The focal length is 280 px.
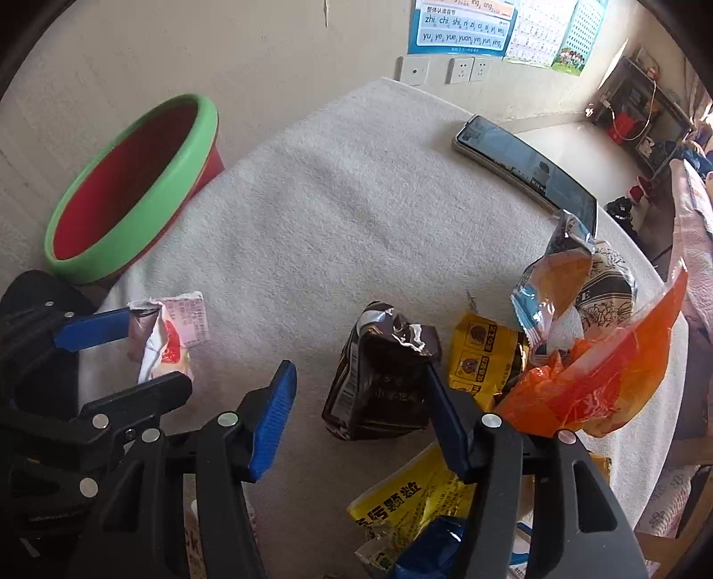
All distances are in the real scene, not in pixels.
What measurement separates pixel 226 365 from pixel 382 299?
10.0 centimetres

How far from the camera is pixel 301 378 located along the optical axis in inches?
5.62

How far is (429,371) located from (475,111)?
3.110 ft

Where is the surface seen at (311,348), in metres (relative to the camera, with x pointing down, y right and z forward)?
(0.026, -0.025, 0.149)

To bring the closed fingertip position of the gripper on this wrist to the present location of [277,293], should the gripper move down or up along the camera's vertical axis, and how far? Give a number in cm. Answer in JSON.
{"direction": "up", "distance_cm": 4.1}

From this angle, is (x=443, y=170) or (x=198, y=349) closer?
(x=198, y=349)

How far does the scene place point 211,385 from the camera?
0.456ft

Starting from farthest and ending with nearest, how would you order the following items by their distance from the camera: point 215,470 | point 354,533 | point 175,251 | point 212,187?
point 212,187, point 175,251, point 354,533, point 215,470

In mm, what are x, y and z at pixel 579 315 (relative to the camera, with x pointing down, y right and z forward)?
(10, 153, 142)

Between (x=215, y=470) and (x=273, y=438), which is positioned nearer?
(x=215, y=470)

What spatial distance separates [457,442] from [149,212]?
0.230m

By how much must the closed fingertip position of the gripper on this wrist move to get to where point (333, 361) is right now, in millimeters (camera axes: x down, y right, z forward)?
(-3, -14, 17)

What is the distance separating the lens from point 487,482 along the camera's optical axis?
0.049 m

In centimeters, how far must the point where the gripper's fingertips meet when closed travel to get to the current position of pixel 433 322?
5.5

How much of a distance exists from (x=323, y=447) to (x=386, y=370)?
2.57 inches

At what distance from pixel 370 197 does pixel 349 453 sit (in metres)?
0.164

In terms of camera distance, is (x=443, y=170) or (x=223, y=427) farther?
(x=443, y=170)

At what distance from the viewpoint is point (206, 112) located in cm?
17.7

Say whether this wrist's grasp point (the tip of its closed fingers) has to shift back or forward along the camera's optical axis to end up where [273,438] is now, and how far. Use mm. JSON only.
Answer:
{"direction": "back", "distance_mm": 48}

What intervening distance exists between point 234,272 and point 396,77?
1.977 ft

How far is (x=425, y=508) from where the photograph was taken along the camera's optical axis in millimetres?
85

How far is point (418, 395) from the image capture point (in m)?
0.107

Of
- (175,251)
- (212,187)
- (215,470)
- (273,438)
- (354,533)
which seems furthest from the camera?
(212,187)

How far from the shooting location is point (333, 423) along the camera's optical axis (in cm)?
11.1

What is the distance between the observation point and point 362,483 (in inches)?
4.85

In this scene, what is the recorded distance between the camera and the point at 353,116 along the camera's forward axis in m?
0.221

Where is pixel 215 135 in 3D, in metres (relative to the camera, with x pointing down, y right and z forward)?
(-0.154, -0.132, 0.196)
